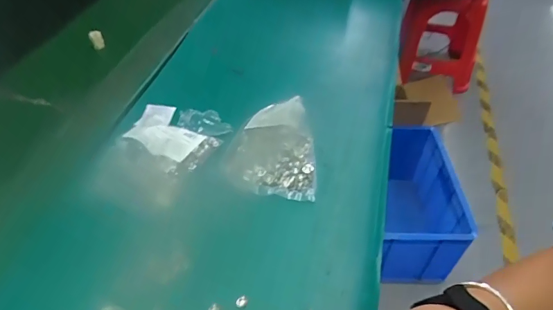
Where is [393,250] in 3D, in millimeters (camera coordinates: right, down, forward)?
(294, 242, 1001)

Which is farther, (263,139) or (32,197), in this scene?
(32,197)

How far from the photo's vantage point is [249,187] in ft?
1.238

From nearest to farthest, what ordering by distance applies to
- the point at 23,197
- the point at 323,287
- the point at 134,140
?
the point at 323,287 < the point at 134,140 < the point at 23,197

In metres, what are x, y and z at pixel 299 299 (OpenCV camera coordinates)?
(0.018, 0.113, 0.311)

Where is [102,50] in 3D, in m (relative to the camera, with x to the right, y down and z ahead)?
(-0.253, -0.153, 0.580)

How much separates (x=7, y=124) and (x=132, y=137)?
265mm

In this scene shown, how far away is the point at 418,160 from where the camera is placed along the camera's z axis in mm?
1277

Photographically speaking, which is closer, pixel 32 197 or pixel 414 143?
pixel 32 197

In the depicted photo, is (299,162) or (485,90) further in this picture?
(485,90)

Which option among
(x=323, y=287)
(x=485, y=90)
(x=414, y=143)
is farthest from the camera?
(x=485, y=90)

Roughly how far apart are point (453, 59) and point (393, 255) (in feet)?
4.291

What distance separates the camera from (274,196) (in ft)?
1.209

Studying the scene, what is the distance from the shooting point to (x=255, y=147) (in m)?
0.396

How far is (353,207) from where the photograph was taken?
14.80 inches

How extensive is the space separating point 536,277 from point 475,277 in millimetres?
1529

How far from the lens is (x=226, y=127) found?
0.436 metres

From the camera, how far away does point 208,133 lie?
0.439 meters

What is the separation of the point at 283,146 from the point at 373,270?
0.487 feet

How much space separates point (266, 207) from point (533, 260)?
0.754 feet

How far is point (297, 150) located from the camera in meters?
0.407

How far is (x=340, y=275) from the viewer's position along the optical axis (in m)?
0.328
